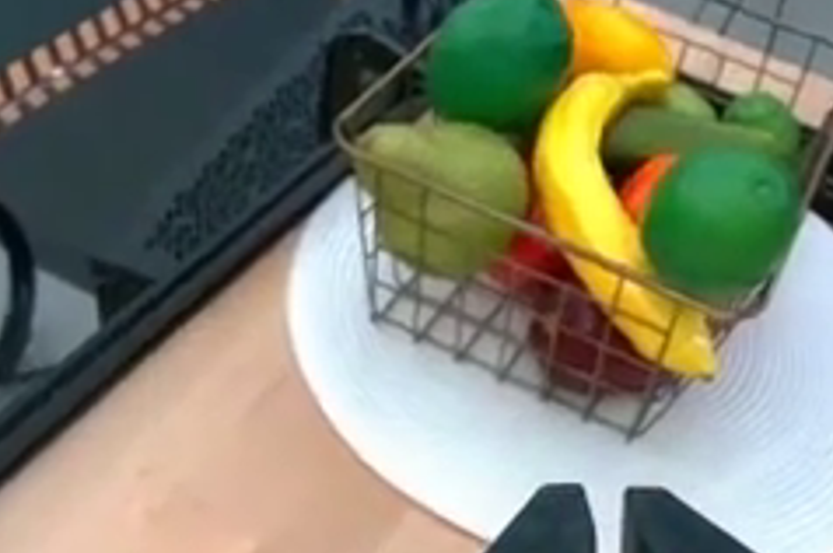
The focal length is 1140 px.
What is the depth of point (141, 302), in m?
0.587
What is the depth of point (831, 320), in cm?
69.0
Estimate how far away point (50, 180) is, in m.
1.944
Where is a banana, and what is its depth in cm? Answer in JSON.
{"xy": [586, 218], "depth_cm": 55.6}
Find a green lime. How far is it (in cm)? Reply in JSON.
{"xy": [726, 204], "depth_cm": 48.2}
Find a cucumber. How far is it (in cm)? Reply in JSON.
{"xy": [656, 131], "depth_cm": 62.7}
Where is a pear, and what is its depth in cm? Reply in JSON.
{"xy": [439, 169], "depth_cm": 54.7}
